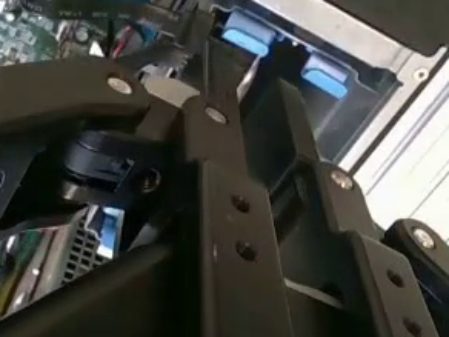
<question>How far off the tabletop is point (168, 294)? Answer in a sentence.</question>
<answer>Its height is 28.4 cm.</answer>
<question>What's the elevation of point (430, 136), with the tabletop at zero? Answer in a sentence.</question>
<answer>It's 0.0 cm up.</answer>
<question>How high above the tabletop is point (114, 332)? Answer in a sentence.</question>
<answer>It's 29.3 cm up.</answer>
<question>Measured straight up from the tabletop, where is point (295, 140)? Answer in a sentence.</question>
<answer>Its height is 22.3 cm.</answer>
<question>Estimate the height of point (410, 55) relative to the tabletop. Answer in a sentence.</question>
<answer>Its height is 16.2 cm.</answer>
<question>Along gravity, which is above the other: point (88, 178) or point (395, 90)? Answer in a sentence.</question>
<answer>It's point (88, 178).</answer>
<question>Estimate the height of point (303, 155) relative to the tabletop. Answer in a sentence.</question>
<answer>Its height is 22.9 cm.</answer>
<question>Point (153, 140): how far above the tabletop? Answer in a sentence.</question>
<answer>Its height is 24.4 cm.</answer>
